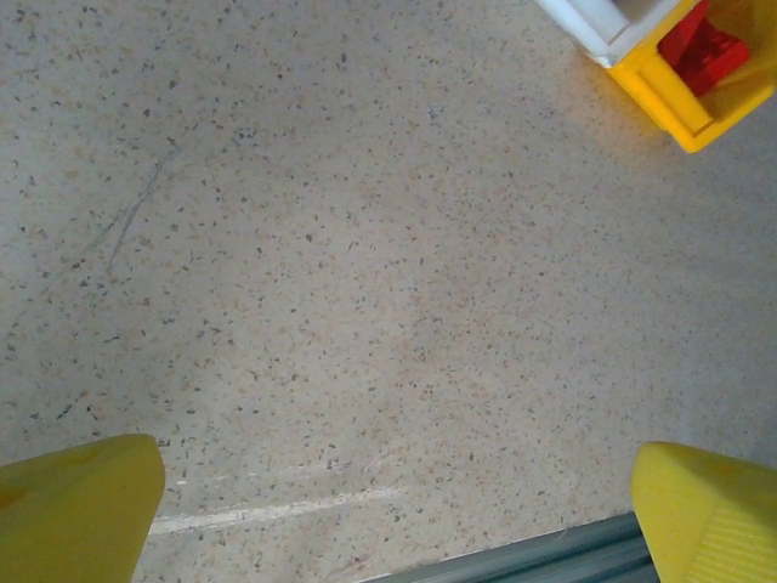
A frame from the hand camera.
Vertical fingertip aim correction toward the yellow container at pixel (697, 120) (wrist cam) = Up
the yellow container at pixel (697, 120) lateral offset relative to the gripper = 0.242 meters to the right
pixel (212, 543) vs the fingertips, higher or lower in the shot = Lower
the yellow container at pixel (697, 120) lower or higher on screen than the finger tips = Higher
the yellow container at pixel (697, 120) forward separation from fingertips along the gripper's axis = 0.335 meters
